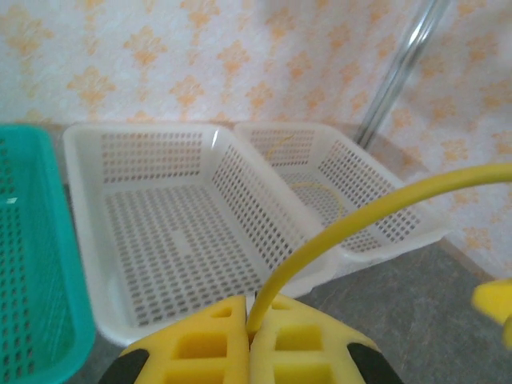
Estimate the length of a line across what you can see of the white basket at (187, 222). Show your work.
Real size ~ 27.3 cm
Opposite edges: (78, 239), (295, 197)
Apparent size = sqrt((295 - 78)**2 + (239 - 197)**2) = 221 px
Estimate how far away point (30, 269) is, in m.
0.36
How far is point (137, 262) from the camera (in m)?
0.41
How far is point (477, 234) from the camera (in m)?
0.64
